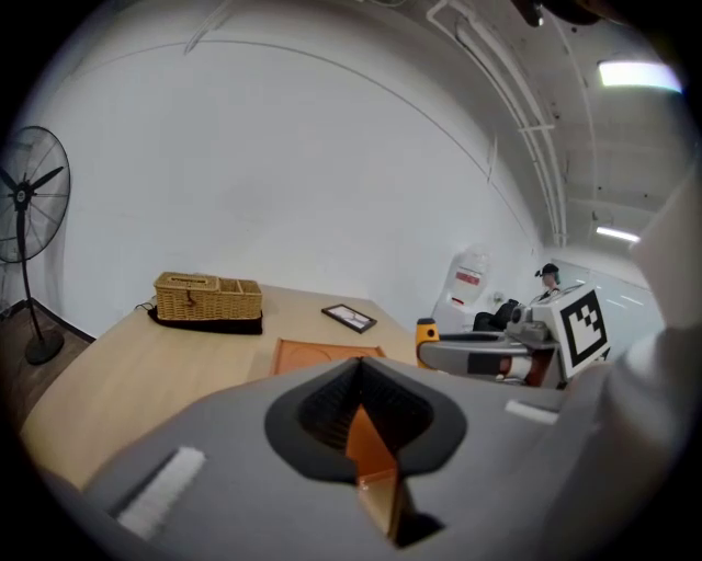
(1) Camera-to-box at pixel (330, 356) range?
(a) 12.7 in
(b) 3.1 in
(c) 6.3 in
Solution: (a) 12.7 in
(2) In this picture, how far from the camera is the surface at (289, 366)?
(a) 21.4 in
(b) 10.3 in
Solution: (b) 10.3 in
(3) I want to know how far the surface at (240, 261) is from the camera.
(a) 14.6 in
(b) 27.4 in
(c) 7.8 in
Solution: (b) 27.4 in
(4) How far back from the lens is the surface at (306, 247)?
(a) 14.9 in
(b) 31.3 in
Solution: (b) 31.3 in
